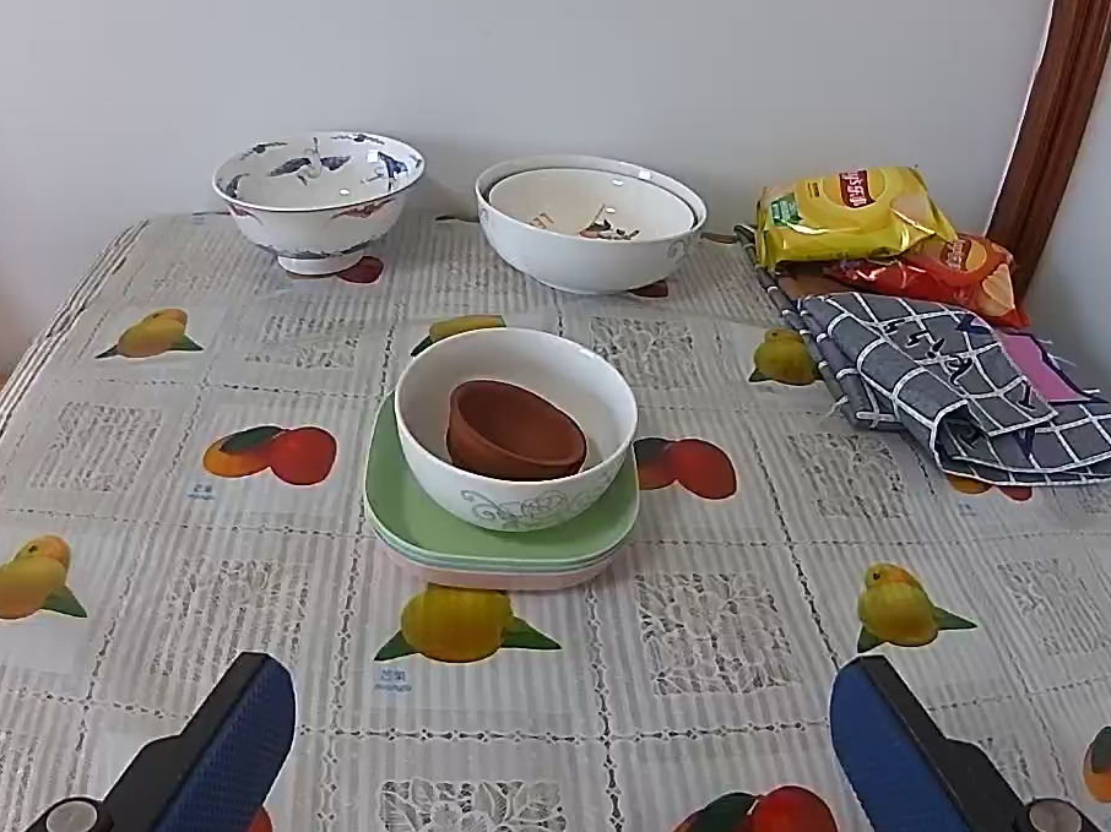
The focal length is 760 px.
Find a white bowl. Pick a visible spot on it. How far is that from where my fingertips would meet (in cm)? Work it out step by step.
Where the fingertips would meet: at (561, 656), depth ≈ 13.1 cm
White bowl: at (524, 357), depth ≈ 42.4 cm
Forward = object depth - fingertip depth = 42.4 - 13.1 = 29.3 cm
Right of the fingertips ≈ -2.1 cm
Down from the fingertips ≈ -9.3 cm
Distance = √(forward² + right² + down²) = √(29.3² + (-2.1)² + (-9.3)²) = 30.8 cm
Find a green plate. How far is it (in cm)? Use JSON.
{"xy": [407, 517], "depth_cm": 36.1}
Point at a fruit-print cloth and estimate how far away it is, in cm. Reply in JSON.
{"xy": [497, 766], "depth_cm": 30.6}
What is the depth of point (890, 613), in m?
0.40
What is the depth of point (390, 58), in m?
0.62
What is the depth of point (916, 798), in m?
0.08
